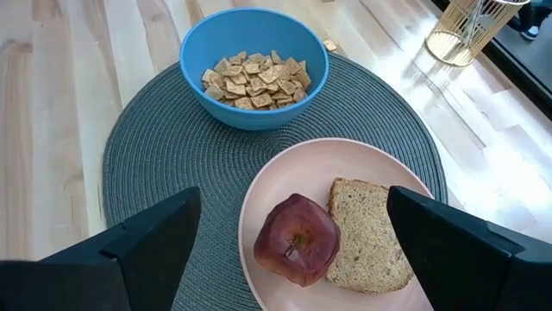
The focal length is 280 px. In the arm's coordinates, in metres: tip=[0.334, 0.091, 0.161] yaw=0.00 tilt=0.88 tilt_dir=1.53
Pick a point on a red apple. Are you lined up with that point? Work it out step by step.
Red apple: at (296, 239)
Spot straight below the gripper: (285, 250)
Gap right in the image ≈ 0.008 m
Gap up in the image ≈ 0.007 m
Image right, in the arm's axes = (cos(yaw), sin(yaw)) = (cos(0.00), sin(0.00)) = (1.000, 0.000)
Image up, in the arm's axes = (-sin(yaw), cos(yaw)) = (0.000, 1.000)
Move = gap right × image right + gap up × image up = 0.008 × (1.000, 0.000) + 0.007 × (0.000, 1.000) = (0.008, 0.007) m
New position = tip + move = (0.334, 0.091) + (0.008, 0.007) = (0.342, 0.098) m
Distance to move = √(0.008² + 0.007²) = 0.011 m
Lined up (within 0.02 m)? 0.011 < 0.02, so yes
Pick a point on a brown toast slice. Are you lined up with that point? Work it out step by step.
Brown toast slice: at (369, 235)
Spot straight below the gripper: (285, 250)
Gap right in the image ≈ 0.082 m
Gap up in the image ≈ 0.025 m
Image right, in the arm's axes = (cos(yaw), sin(yaw)) = (cos(0.00), sin(0.00)) = (1.000, 0.000)
Image up, in the arm's axes = (-sin(yaw), cos(yaw)) = (0.000, 1.000)
Move = gap right × image right + gap up × image up = 0.082 × (1.000, 0.000) + 0.025 × (0.000, 1.000) = (0.082, 0.025) m
New position = tip + move = (0.334, 0.091) + (0.082, 0.025) = (0.416, 0.116) m
Distance to move = √(0.082² + 0.025²) = 0.086 m
Lined up (within 0.02 m)? 0.086 ≥ 0.02, so no
